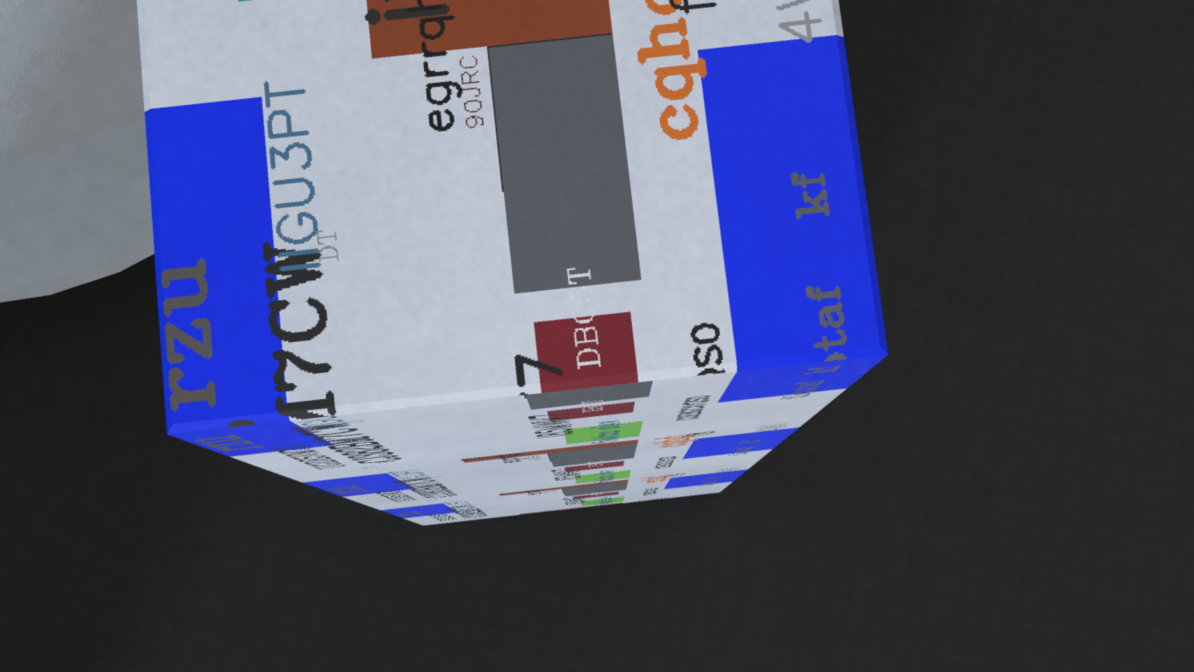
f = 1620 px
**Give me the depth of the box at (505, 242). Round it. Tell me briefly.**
About 15 centimeters.

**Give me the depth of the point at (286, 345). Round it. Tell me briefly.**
About 15 centimeters.

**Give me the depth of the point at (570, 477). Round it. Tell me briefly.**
About 26 centimeters.

